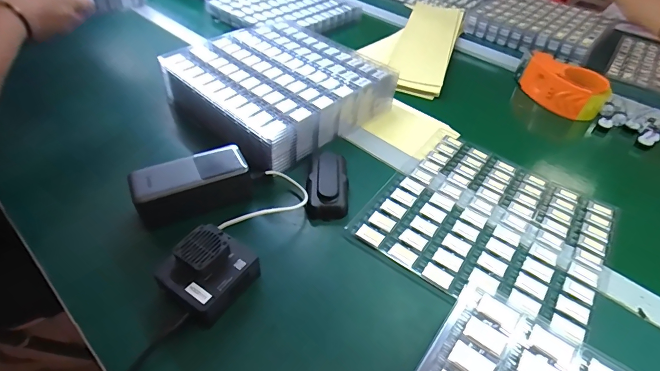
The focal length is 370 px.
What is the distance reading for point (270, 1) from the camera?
883 mm

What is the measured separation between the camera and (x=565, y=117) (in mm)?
669

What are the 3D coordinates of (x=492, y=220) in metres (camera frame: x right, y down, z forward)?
(0.201, 0.043, 0.461)

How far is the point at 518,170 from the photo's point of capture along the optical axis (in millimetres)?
539

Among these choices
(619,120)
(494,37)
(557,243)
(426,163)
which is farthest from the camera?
(494,37)

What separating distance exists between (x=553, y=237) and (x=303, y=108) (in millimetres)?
348

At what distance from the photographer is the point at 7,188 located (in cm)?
48.2

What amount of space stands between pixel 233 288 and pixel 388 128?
0.367 meters

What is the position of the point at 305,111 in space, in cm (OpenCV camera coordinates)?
(-3.2, -9.8, 49.1)

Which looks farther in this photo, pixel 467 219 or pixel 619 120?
pixel 619 120

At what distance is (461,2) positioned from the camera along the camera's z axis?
101.6 centimetres

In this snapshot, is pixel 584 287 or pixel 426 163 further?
pixel 426 163

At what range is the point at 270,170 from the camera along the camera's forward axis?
18.87 inches

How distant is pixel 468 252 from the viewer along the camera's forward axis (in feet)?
1.396

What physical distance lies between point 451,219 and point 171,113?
1.491ft

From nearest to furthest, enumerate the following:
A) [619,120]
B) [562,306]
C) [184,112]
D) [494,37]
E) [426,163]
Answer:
[562,306] < [426,163] < [184,112] < [619,120] < [494,37]

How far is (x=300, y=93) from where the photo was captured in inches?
20.58

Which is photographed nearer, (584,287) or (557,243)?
(584,287)

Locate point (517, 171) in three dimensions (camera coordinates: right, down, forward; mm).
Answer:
(270, -20, 537)

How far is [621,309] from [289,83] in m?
0.479

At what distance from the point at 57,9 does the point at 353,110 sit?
0.413 meters

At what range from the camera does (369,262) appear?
1.349 ft

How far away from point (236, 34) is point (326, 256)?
1.393 ft
